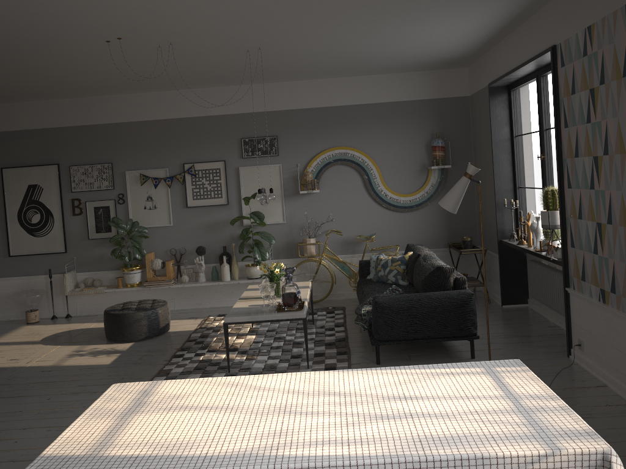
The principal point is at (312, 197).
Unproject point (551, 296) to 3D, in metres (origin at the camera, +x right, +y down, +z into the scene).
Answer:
(2.38, 0.99, 5.41)

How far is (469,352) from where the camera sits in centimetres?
489

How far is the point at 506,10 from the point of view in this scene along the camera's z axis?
15.4 ft

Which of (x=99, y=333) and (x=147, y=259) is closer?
(x=99, y=333)

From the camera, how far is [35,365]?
5404 millimetres

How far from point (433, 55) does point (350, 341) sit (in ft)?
11.1

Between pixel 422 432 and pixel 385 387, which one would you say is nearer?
pixel 422 432

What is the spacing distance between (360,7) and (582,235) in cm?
251

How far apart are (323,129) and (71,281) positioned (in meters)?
3.98

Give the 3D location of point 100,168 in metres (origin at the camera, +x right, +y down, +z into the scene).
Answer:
(-2.91, -0.39, 7.42)

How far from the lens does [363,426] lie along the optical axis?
6.22 feet

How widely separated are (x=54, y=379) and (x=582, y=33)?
5.31 metres

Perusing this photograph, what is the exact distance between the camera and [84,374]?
5040mm

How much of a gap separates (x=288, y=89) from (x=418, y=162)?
201 centimetres

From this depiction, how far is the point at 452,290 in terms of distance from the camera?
4753mm

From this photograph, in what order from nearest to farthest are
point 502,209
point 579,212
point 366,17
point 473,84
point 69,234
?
point 579,212, point 366,17, point 502,209, point 473,84, point 69,234

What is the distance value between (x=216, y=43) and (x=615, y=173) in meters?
3.51

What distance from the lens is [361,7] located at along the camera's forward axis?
14.1 ft

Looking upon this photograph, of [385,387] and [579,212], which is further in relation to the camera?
[579,212]

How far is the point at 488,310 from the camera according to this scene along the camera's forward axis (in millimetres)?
6245

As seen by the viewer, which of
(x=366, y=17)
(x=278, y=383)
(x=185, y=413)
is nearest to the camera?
(x=185, y=413)

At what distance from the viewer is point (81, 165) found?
7.42 meters

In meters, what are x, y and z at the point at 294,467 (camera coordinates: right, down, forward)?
(-0.06, 0.83, 1.67)
